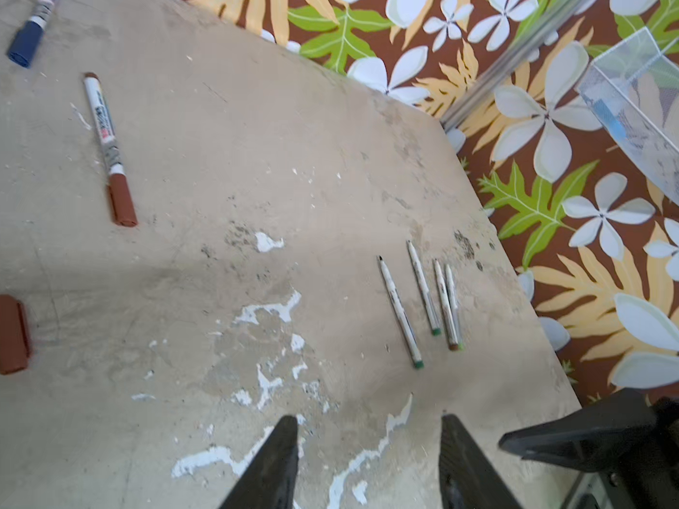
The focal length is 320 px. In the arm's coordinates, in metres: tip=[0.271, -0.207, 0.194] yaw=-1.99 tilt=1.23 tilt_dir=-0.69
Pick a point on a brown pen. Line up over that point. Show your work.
Brown pen: pixel (103, 126)
Spot straight below the gripper: (191, 491)
Gap right in the image ≈ -0.142 m
Gap up in the image ≈ 0.223 m
Image right, in the arm's axes = (cos(yaw), sin(yaw)) = (cos(-1.99), sin(-1.99)) = (-0.407, -0.913)
Image up, in the arm's axes = (-sin(yaw), cos(yaw)) = (0.913, -0.407)
Move = gap right * image right + gap up * image up = -0.142 * (-0.407, -0.913) + 0.223 * (0.913, -0.407) = (0.261, 0.039) m
New position = tip + move = (0.271, -0.207) + (0.261, 0.039) = (0.532, -0.168) m
Distance to move = sqrt(0.261^2 + 0.039^2) = 0.264 m
Already lined up (within 0.02 m)? 0.264 >= 0.02, so no
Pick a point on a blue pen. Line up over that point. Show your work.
Blue pen: pixel (46, 1)
Spot straight below the gripper: (191, 491)
Gap right in the image ≈ -0.225 m
Gap up in the image ≈ 0.319 m
Image right, in the arm's axes = (cos(yaw), sin(yaw)) = (cos(-1.99), sin(-1.99)) = (-0.407, -0.913)
Image up, in the arm's axes = (-sin(yaw), cos(yaw)) = (0.913, -0.407)
Move = gap right * image right + gap up * image up = -0.225 * (-0.407, -0.913) + 0.319 * (0.913, -0.407) = (0.383, 0.076) m
New position = tip + move = (0.271, -0.207) + (0.383, 0.076) = (0.654, -0.131) m
Distance to move = sqrt(0.383^2 + 0.076^2) = 0.390 m
Already lined up (within 0.02 m)? 0.390 >= 0.02, so no
